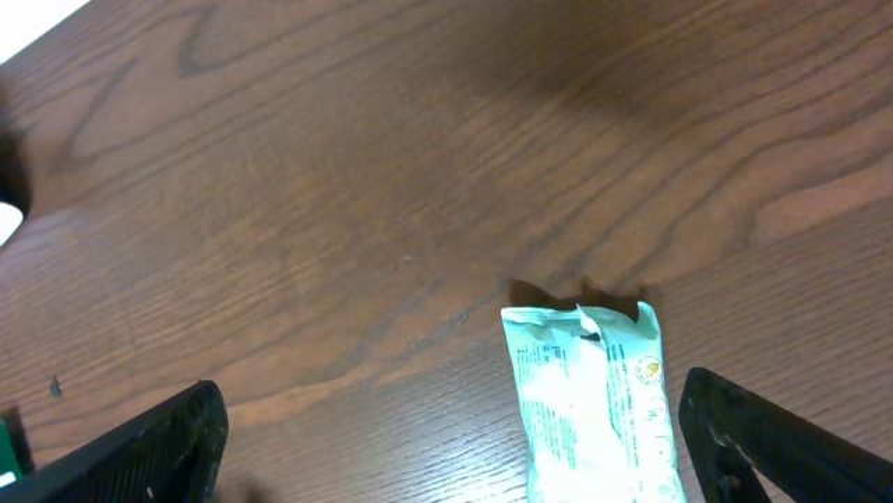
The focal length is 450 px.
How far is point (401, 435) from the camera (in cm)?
27.0
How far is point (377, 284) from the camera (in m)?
0.28
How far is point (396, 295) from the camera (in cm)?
27.3
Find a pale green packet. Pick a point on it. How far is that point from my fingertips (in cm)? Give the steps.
Where the fingertips would meet: pixel (441, 416), depth ≈ 9.5 cm
Pale green packet: pixel (588, 356), depth ≈ 21.9 cm
Ahead = object depth − fingertip depth = 21.9 − 9.5 = 12.4 cm
Right of the fingertips ≈ 7.1 cm
Down from the fingertips ≈ 1.7 cm
Total distance = √(ahead² + right² + down²) = √(12.4² + 7.1² + 1.7²) = 14.4 cm
